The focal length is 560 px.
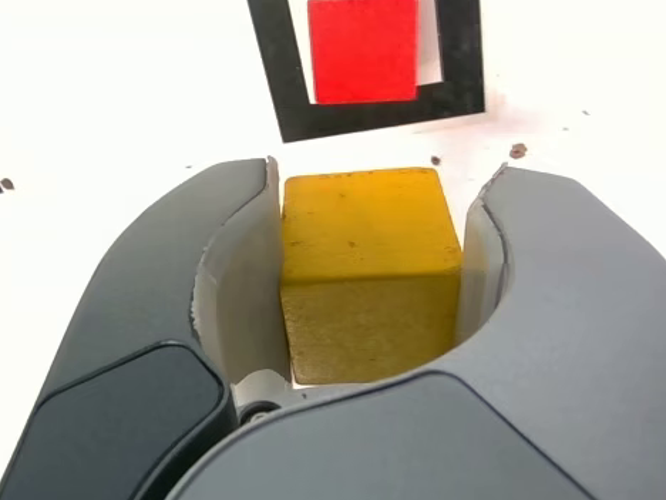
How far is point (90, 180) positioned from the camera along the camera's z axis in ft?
0.965

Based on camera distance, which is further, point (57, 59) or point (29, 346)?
point (29, 346)

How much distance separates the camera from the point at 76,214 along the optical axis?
30.8cm

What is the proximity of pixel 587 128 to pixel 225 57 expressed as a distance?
16.9 centimetres

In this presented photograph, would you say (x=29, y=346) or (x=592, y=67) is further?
(x=29, y=346)

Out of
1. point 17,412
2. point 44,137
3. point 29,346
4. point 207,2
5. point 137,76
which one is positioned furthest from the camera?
point 17,412

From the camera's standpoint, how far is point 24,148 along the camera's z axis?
0.936 feet

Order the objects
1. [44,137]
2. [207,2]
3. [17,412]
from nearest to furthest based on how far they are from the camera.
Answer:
[207,2] < [44,137] < [17,412]

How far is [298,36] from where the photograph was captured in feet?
0.798

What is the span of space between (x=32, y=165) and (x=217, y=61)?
0.126 metres

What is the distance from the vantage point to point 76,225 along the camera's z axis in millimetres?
313

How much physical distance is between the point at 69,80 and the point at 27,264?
0.435 feet

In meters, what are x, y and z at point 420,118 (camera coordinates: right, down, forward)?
(0.041, -0.062, 0.263)

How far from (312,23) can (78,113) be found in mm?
142

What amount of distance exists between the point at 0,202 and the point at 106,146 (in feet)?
0.275

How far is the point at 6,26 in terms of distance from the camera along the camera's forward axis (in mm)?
247

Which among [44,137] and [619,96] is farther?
[44,137]

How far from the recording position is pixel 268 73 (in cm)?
25.4

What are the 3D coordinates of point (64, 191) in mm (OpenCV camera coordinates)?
(-151, -33, 300)

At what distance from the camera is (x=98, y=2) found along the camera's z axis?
9.39 inches

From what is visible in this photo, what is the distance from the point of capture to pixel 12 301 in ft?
1.160

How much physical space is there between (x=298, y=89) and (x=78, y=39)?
4.24 inches

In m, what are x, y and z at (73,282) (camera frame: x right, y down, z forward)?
(-0.164, 0.021, 0.339)
